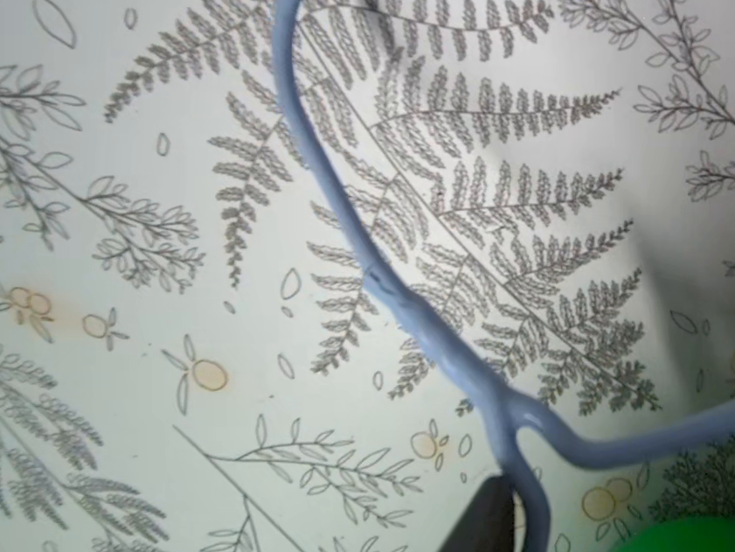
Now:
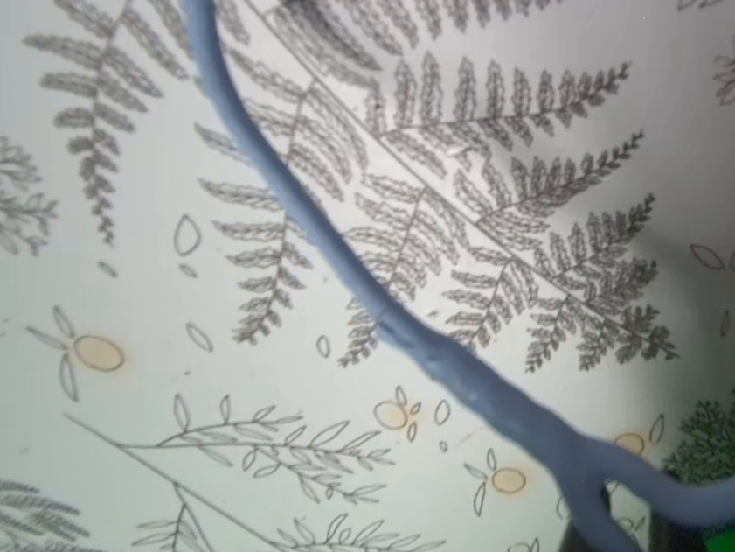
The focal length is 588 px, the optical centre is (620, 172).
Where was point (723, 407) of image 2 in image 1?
[700, 458]
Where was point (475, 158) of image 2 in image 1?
[507, 234]
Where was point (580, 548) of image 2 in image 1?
on the gripper
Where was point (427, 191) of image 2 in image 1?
[470, 258]
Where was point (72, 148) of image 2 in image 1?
[224, 215]
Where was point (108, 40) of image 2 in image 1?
[263, 142]
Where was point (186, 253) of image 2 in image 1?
[288, 297]
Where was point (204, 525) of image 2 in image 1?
[260, 537]
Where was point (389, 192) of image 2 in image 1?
[441, 258]
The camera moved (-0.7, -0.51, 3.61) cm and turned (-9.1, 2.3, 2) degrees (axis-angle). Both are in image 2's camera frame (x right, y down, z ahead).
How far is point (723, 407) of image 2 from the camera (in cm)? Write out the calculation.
Match in image 1: (700, 458)
Lens distortion: small, but non-square pixels can throw off triangulation
Depth: about 14.3 cm
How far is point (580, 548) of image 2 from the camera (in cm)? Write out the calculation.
Match in image 1: it moves with the camera, so can't triangulate
Depth: about 7.5 cm
